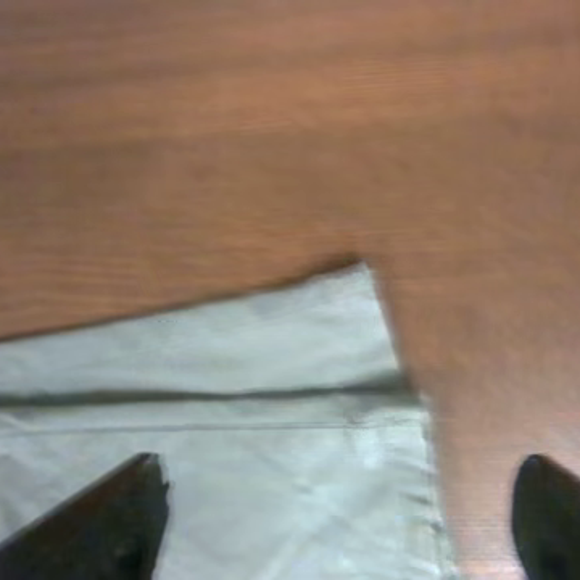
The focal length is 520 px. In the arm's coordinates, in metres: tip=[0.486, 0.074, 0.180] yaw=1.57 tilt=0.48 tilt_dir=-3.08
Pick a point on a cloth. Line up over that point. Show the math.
Cloth: at (248, 385)
Where the gripper would land: (351, 369)
Gap right in the image ~ -0.057 m
Gap up in the image ~ -0.010 m
Image right, in the arm's axes = (cos(yaw), sin(yaw)) = (cos(1.57), sin(1.57)) = (0.001, 1.000)
Image up, in the arm's axes = (-sin(yaw), cos(yaw)) = (-1.000, 0.001)
Move = gap right * image right + gap up * image up = -0.057 * (0.001, 1.000) + (-0.010) * (-1.000, 0.001) = (0.010, -0.057) m
Target = tip + move = (0.486, 0.074) + (0.010, -0.057) = (0.496, 0.017) m
Distance to move = sqrt(0.010**2 + (-0.057)**2) = 0.058 m
Already lined up (within 0.02 m)? 0.058 >= 0.02, so no
